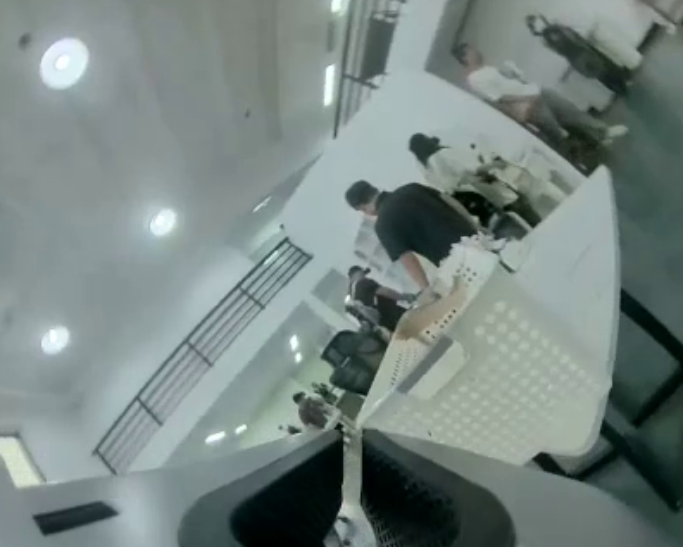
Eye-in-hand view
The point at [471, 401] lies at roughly 0.24 m from the camera.
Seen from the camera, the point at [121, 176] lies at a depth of 3.69 m.
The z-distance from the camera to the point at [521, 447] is 0.23 m.
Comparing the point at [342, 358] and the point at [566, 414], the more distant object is the point at [342, 358].
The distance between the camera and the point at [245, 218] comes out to 5.80 m.
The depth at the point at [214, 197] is 5.49 m.
